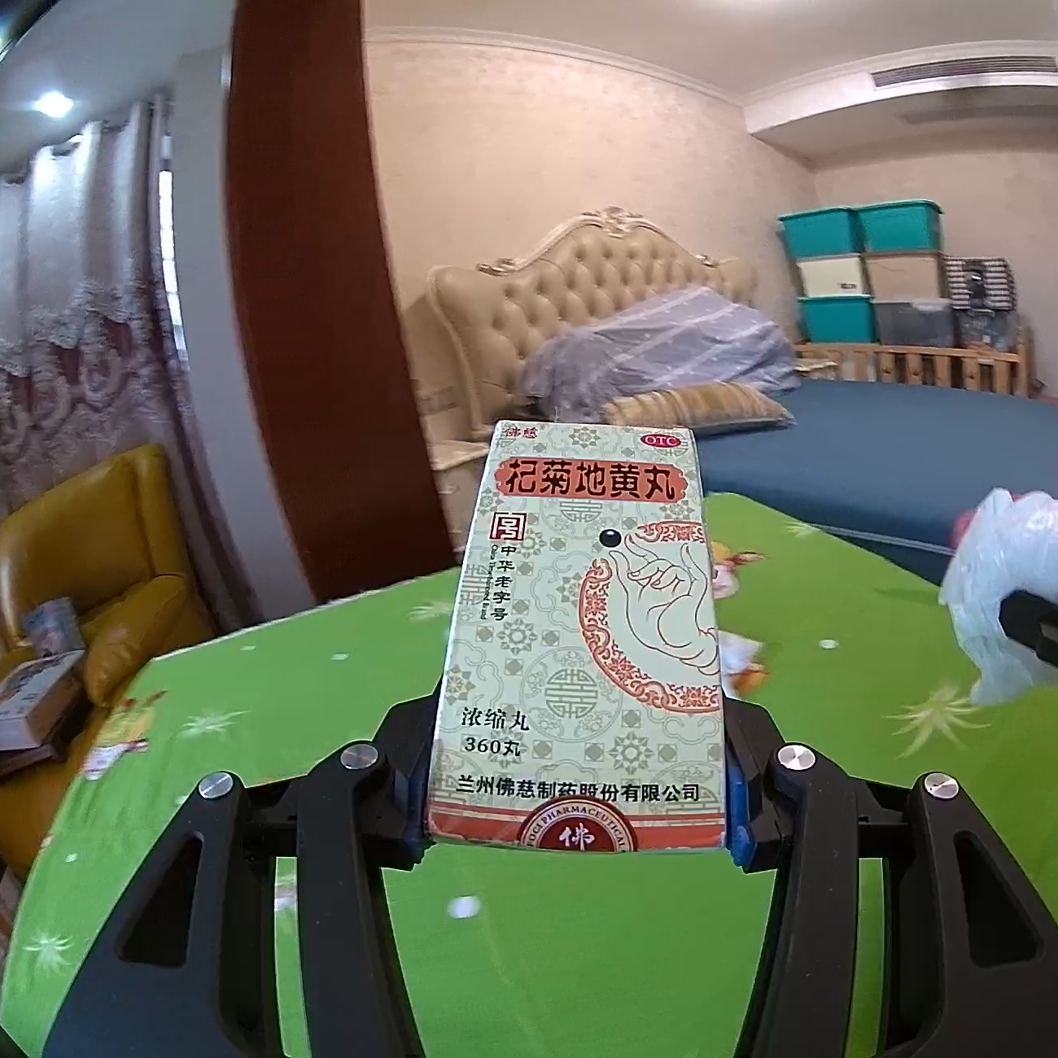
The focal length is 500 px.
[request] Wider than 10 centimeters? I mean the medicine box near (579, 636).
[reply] No
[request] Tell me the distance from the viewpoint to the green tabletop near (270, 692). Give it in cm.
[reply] 37.5 centimeters
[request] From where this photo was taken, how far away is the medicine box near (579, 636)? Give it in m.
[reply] 0.092 meters
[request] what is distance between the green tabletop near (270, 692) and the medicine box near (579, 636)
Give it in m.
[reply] 0.416 meters
